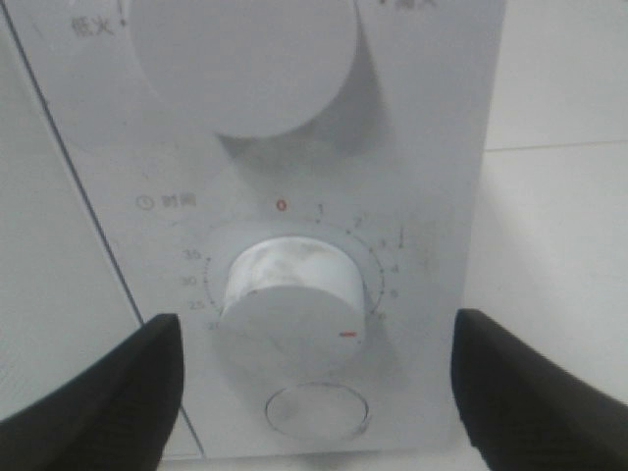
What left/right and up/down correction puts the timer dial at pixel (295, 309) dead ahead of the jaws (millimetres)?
left 5 millimetres / up 11 millimetres
